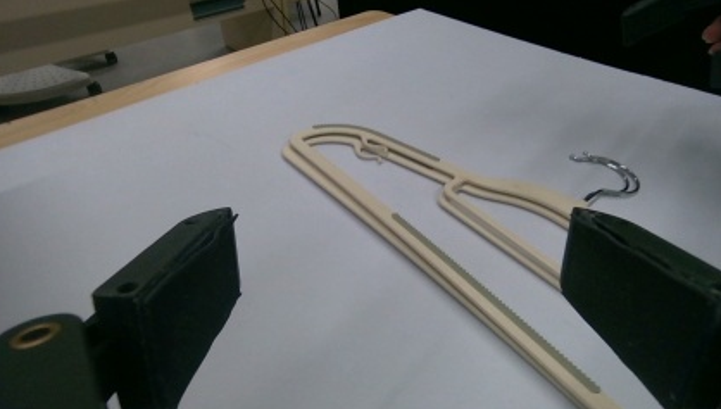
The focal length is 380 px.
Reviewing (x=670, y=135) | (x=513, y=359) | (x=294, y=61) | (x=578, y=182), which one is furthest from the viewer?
(x=294, y=61)

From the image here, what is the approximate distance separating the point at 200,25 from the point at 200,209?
1.361m

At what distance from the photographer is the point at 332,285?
231 mm

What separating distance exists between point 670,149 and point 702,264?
357 mm

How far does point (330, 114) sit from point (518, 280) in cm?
23.7

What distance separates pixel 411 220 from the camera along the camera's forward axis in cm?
27.3

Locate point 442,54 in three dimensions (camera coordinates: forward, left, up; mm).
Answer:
(489, -107, 197)

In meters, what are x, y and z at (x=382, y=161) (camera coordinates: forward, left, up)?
(0.323, -0.019, 0.037)

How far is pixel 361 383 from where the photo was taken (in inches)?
7.45

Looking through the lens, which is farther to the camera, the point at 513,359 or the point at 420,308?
the point at 420,308

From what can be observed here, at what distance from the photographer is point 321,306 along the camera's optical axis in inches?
8.70

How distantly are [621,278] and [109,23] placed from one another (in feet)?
4.947

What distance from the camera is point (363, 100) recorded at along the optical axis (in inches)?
15.69

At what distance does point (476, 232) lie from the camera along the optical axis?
264 millimetres

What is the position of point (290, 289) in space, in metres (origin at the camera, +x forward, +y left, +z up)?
(0.230, 0.043, -0.052)

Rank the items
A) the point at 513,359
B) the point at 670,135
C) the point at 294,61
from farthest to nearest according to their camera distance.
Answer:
the point at 294,61 → the point at 670,135 → the point at 513,359

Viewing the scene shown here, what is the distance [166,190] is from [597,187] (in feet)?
1.131

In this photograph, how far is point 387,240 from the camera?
25.8 centimetres

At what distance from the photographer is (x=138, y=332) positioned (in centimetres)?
6.1

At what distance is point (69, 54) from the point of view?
3.762 feet

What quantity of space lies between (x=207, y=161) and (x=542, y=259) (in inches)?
10.70

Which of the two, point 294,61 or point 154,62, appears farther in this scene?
point 154,62

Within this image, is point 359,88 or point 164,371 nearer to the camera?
point 164,371
